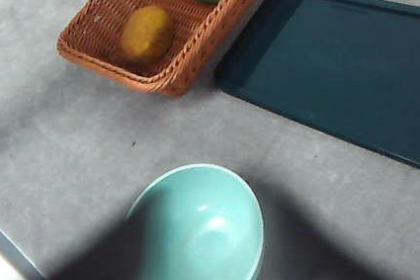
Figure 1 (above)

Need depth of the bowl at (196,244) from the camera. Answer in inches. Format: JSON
{"estimate_in": 15.3}
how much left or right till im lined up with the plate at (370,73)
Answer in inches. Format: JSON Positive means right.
{"right_in": 6.1}
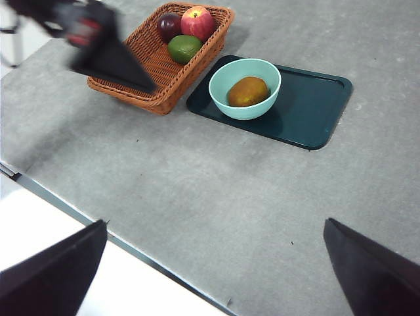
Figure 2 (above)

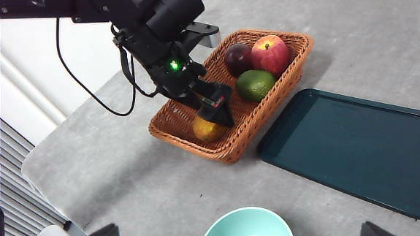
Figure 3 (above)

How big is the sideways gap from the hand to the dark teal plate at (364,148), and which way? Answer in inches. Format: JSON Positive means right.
{"right_in": 7.0}
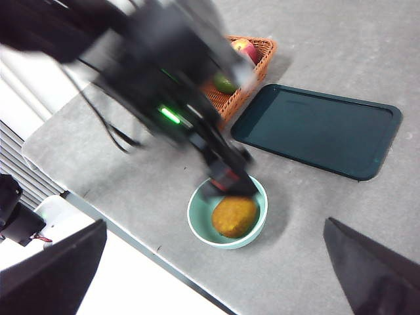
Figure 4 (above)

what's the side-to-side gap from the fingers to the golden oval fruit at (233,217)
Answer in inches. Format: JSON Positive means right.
{"right_in": 1.0}
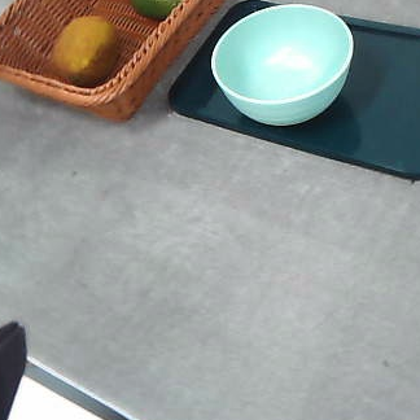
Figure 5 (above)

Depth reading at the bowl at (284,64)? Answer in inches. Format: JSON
{"estimate_in": 21.3}
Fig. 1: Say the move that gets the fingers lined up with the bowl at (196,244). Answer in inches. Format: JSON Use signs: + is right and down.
{"right_in": -0.4, "down_in": 7.5}
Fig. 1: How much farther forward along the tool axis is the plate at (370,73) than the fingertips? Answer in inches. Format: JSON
{"estimate_in": 11.9}
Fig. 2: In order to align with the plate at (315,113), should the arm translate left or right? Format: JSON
{"estimate": "right"}
